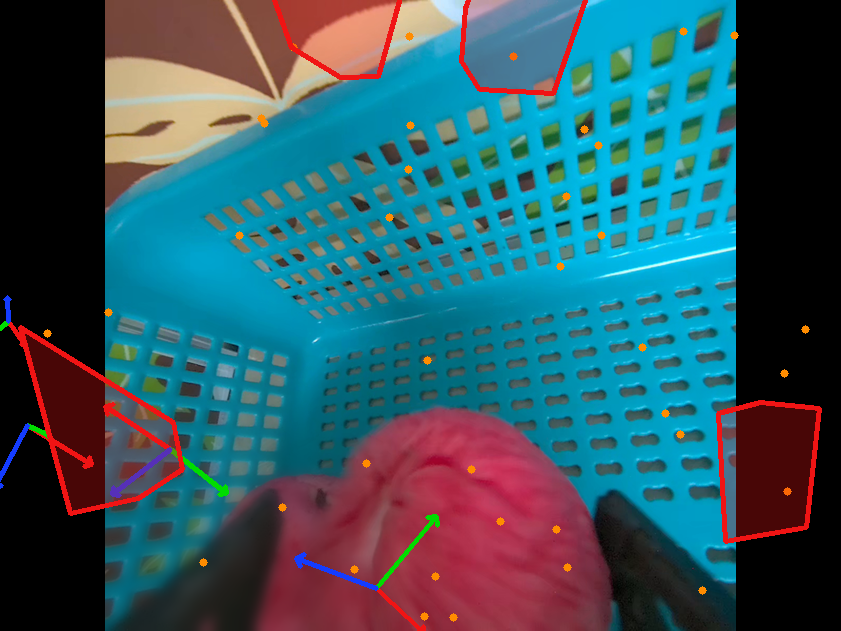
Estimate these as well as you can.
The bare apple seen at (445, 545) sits 0.9 inches from the gripper's fingertips.
